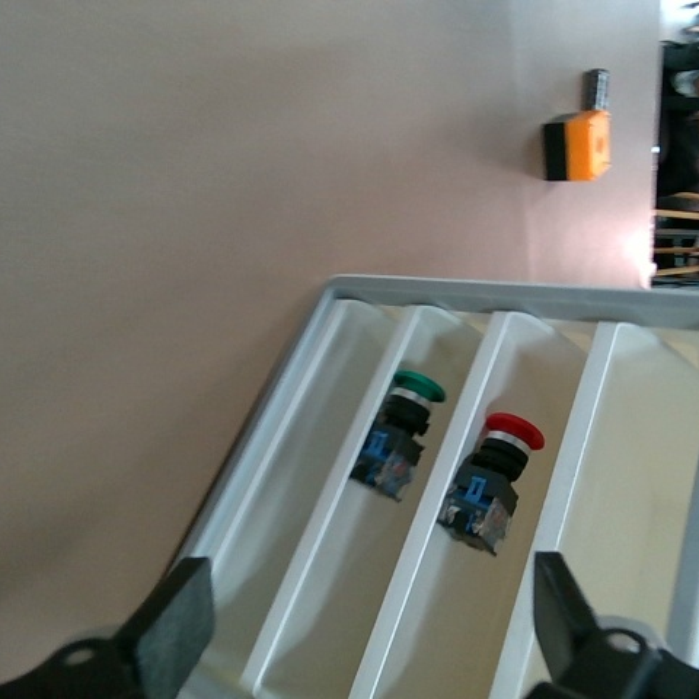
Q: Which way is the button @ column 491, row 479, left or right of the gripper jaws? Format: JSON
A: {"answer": "right"}
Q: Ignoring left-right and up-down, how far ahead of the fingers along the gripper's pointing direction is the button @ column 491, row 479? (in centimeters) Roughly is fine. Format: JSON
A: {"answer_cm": 15}
